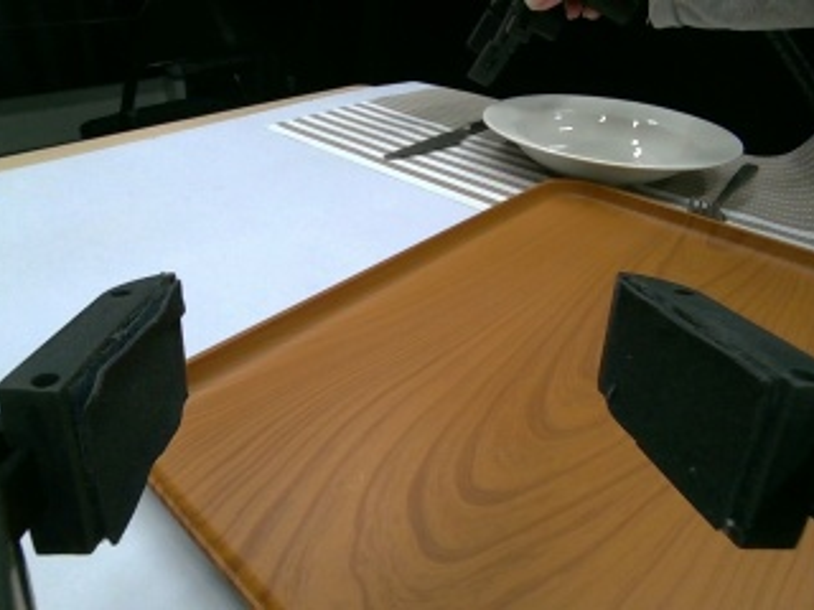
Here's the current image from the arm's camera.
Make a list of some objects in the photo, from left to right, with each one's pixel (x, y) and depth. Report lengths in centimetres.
1. table knife: [441, 141]; 53.9 cm
2. white plate: [604, 141]; 52.4 cm
3. metal fork: [713, 209]; 40.5 cm

